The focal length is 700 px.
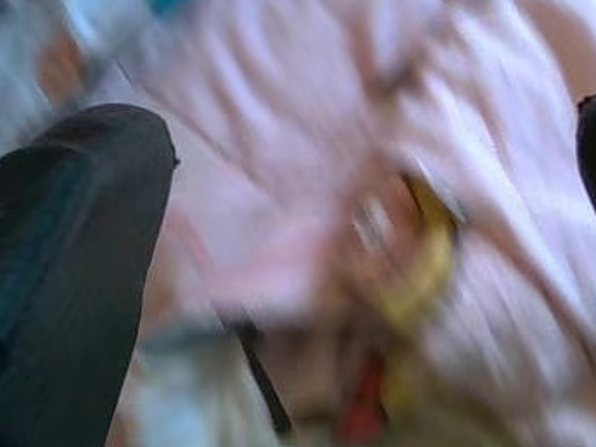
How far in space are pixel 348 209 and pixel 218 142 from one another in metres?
0.12

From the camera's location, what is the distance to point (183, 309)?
0.26 m

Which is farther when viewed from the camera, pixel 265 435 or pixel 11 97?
pixel 11 97

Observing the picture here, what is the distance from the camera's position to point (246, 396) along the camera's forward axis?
27.0 cm

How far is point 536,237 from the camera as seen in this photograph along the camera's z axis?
23.3 cm

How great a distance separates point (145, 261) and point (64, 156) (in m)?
0.02

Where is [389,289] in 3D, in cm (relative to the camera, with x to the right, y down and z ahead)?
(3.1, 2.2, 23.2)

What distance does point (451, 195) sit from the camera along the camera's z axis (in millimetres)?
234

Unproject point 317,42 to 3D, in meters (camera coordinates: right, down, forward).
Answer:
(0.010, -0.099, 0.373)

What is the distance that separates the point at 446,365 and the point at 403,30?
19.9 cm

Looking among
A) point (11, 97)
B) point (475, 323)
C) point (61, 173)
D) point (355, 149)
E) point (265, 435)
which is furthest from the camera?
point (11, 97)

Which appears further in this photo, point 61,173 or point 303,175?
point 303,175

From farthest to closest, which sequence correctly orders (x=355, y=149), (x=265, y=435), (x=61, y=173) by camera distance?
(x=355, y=149) → (x=265, y=435) → (x=61, y=173)

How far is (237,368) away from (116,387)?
0.613 feet

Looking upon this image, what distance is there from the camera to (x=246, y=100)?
363mm

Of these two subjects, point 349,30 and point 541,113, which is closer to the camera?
point 541,113

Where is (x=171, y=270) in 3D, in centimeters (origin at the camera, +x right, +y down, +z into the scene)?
(-5.8, 2.1, 33.0)

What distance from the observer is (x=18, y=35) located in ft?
1.21

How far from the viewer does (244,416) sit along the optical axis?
0.27 m

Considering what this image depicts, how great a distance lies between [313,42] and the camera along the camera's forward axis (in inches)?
14.69

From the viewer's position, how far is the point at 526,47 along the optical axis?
0.870ft

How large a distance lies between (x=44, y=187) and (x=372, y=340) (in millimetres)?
218
